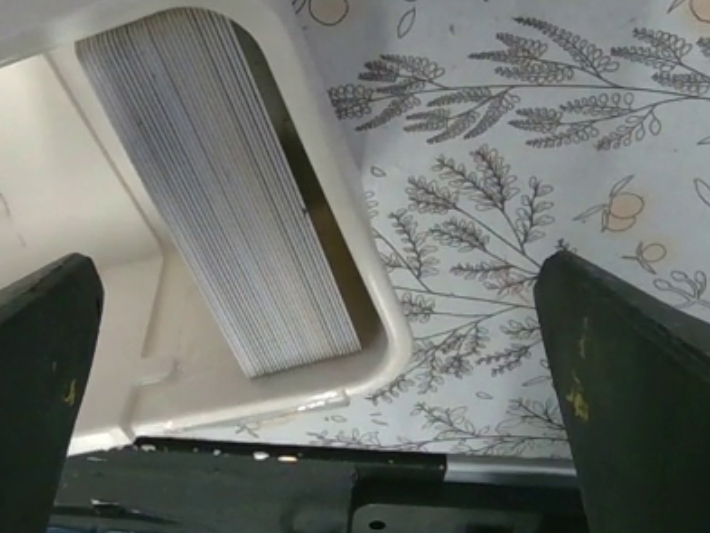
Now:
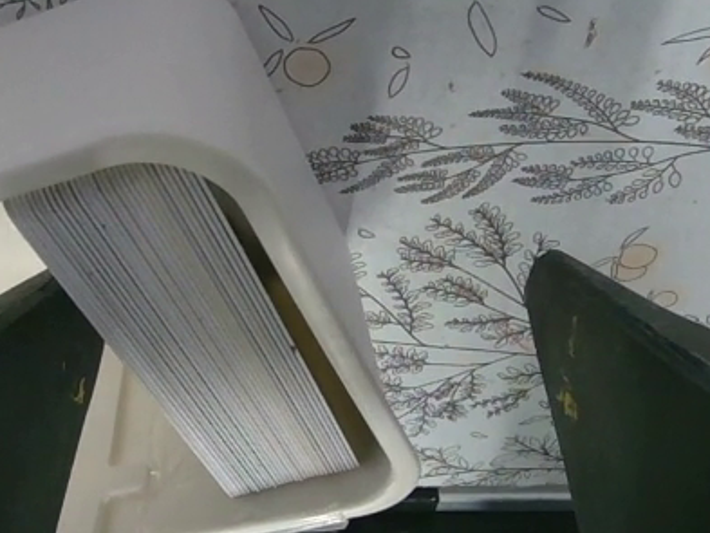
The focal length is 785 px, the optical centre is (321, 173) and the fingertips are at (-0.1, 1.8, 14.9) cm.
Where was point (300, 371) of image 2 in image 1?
[310, 237]
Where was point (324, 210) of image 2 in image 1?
[342, 138]
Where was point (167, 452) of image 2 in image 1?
[193, 344]
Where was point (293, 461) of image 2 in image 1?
[304, 341]
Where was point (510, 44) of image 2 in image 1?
out of view
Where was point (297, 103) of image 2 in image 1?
[319, 41]
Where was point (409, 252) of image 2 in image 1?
[416, 192]
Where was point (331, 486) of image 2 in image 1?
[336, 370]
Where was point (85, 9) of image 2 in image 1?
out of view
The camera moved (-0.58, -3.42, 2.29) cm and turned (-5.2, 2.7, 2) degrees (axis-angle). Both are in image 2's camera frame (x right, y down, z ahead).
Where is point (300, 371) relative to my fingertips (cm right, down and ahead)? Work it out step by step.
Same point in image 1: (310, 237)
Lens distortion: small
Without the rotation = (310, 237) rotated by (5.2, -2.7, -2) degrees = (274, 167)
Disparity in y = 167 - 371 = -204 px
Pixels from centre = 167 - 173 = -6 px
Depth = (focal length * move down - pixels from centre * move ahead) / disparity = (785 * (-3.42) - (-6) * 2.29) / (-204) = (-2684.7 - (-13.74)) / (-204) = -2670.96 / (-204) = 13.1 cm
Right of the camera = (x - centre x) * depth / focal length = (300 - 321) * 13.1 / 785 = -0.4 cm
Down from the camera = (y - centre y) * depth / focal length = (371 - 173) * 13.1 / 785 = 3.3 cm
Offset = (right, down, depth) - fingertips = (-0.4, 3.3, 13.1) - (-0.1, 1.8, 14.9) = (-0.3, 1.5, -1.8) cm
If I closed now, would that point be between the fingertips? yes
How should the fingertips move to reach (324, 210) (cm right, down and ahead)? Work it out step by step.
Same point in image 1: (342, 138)
Lens distortion: small
Without the rotation = (342, 138) rotated by (5.2, -2.7, -2) degrees = (303, 66)
Disparity in y = 66 - 210 = -144 px
Pixels from centre = 66 - 173 = -107 px
Depth = (focal length * move down - pixels from centre * move ahead) / disparity = (785 * (-3.42) - (-107) * 2.29) / (-144) = (-2684.7 - (-245.03)) / (-144) = -2439.67 / (-144) = 16.9 cm
Right of the camera = (x - centre x) * depth / focal length = (324 - 321) * 16.9 / 785 = 0.1 cm
Down from the camera = (y - centre y) * depth / focal length = (210 - 173) * 16.9 / 785 = 0.8 cm
Offset = (right, down, depth) - fingertips = (0.1, 0.8, 16.9) - (-0.1, 1.8, 14.9) = (0.2, -1.0, 2.0) cm
If I closed now, would that point be between the fingertips? no
